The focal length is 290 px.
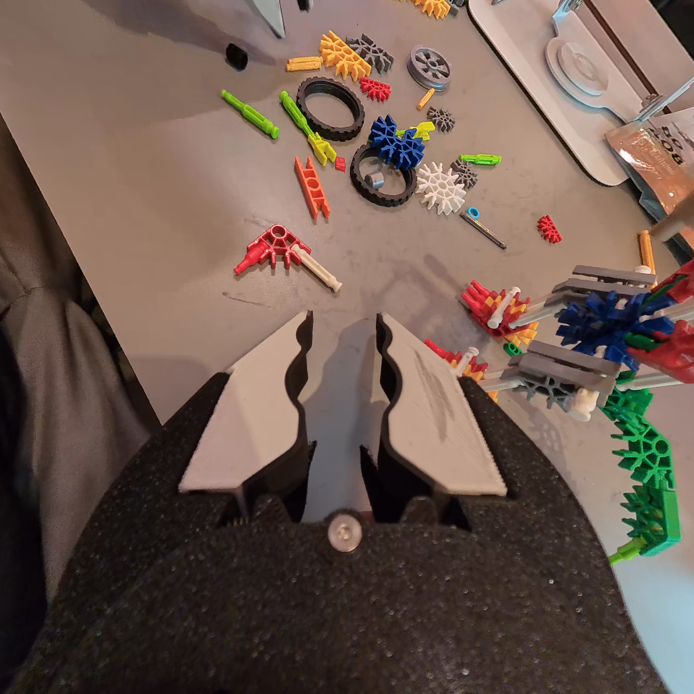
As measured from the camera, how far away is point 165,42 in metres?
0.170

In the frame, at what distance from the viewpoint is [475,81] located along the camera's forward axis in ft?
0.813

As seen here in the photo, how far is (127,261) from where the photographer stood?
135 millimetres

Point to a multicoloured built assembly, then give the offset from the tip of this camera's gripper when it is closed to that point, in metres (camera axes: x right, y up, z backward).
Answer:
(586, 338), offset (0.099, -0.011, 0.032)

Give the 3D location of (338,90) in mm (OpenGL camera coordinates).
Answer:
(-6, 171, -194)

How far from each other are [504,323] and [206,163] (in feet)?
0.627

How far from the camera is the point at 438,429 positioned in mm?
76

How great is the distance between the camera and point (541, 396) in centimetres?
18.5

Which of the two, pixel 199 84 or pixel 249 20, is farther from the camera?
pixel 249 20

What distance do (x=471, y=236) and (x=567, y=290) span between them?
8.2 cm

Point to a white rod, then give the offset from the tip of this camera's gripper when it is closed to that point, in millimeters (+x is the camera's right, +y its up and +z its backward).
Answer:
(319,271), offset (-15, 26, -5)

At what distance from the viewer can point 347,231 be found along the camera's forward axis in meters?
0.175

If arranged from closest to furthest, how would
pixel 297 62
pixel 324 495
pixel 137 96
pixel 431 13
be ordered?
pixel 324 495 → pixel 137 96 → pixel 297 62 → pixel 431 13

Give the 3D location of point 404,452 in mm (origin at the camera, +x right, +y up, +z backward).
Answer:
(14, -25, -70)

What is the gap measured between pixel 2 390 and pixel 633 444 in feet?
1.090

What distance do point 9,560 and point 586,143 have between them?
1.624ft

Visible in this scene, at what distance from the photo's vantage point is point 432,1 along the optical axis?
0.247 metres

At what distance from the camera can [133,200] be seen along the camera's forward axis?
0.469 feet

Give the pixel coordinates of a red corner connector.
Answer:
(276, 248)

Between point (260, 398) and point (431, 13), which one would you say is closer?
point (260, 398)
